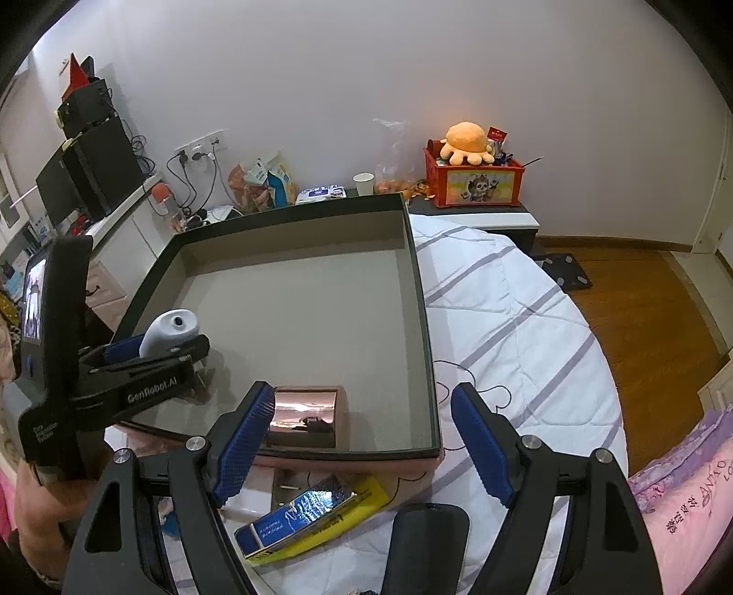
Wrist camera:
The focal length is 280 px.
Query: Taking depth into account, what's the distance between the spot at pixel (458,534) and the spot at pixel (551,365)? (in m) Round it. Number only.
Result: 0.14
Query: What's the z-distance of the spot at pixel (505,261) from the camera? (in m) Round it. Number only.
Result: 0.26
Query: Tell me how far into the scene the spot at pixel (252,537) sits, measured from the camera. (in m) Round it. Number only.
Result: 0.11
